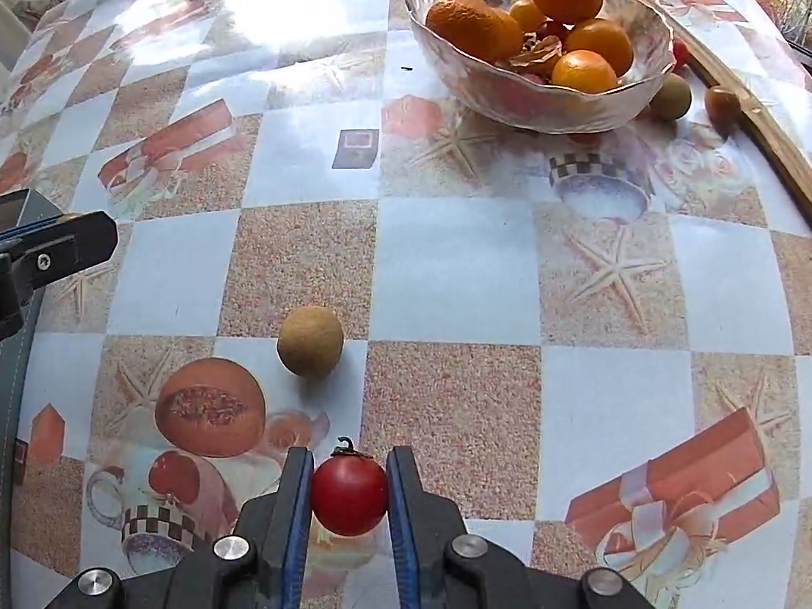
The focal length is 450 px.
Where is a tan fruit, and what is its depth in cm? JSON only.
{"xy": [311, 335], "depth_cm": 15.4}
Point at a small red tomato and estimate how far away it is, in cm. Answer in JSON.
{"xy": [348, 491], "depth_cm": 11.2}
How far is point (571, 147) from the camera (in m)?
0.174
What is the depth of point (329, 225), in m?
0.189
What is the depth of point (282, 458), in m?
0.167
